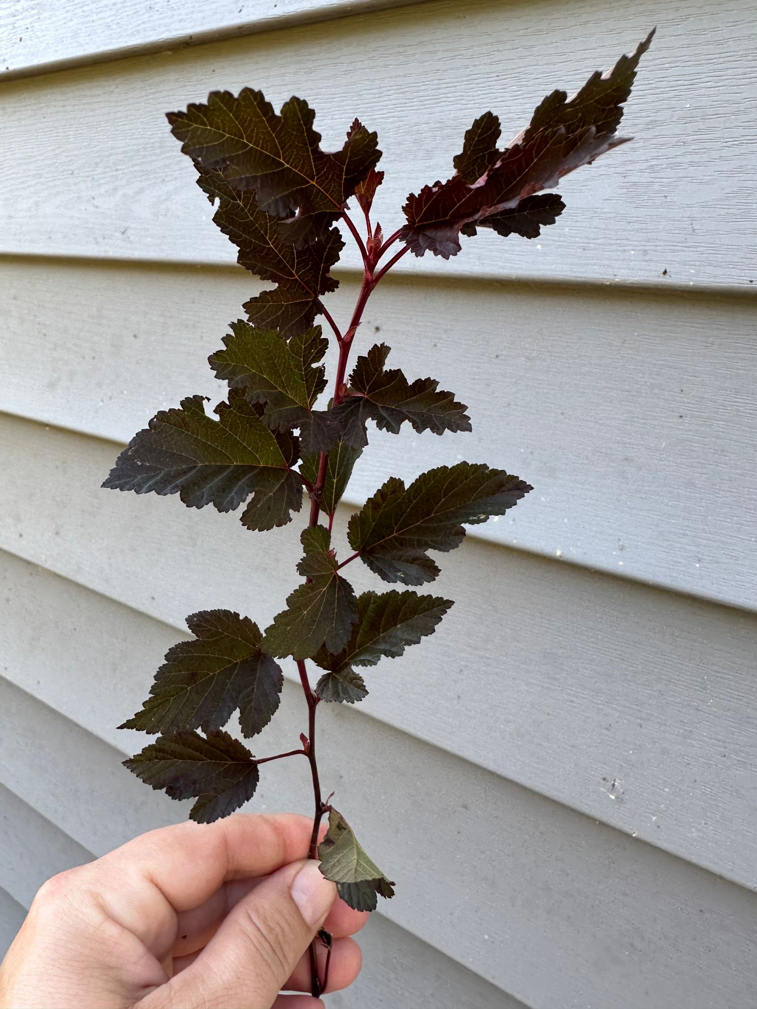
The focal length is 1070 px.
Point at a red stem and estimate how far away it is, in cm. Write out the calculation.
Location: (313, 519)
Endpoints: (313, 992), (367, 217)
Size in the image = √((367 - 313)² + (992 - 217)²) = 777 px
Real size ≈ 22.2 cm
Distance from the camera = focal length × real size / size in the image = 1070 × 22.2 / 777 = 30.6 cm
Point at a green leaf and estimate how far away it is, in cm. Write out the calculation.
Location: (274, 152)
Endpoints: (167, 114), (359, 180)
Size in the image = √((359 - 167)² + (180 - 114)²) = 203 px
Real size ≈ 5.1 cm
Distance from the camera = focal length × real size / size in the image = 1070 × 5.1 / 203 = 26.9 cm
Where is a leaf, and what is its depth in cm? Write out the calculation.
Location: (521, 164)
Endpoints: (408, 245), (652, 35)
Size in the image = √((652 - 408)² + (245 - 35)²) = 322 px
Real size ≈ 8.0 cm
Distance from the camera = focal length × real size / size in the image = 1070 × 8.0 / 322 = 26.6 cm
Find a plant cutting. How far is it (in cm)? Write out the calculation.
Location: (329, 428)
Endpoints: (315, 993), (371, 138)
Size in the image = √((371 - 315)² + (993 - 138)²) = 857 px
Real size ≈ 24.4 cm
Distance from the camera = focal length × real size / size in the image = 1070 × 24.4 / 857 = 30.5 cm
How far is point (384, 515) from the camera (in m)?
0.317
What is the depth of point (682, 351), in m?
0.433
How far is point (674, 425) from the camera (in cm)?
43.9
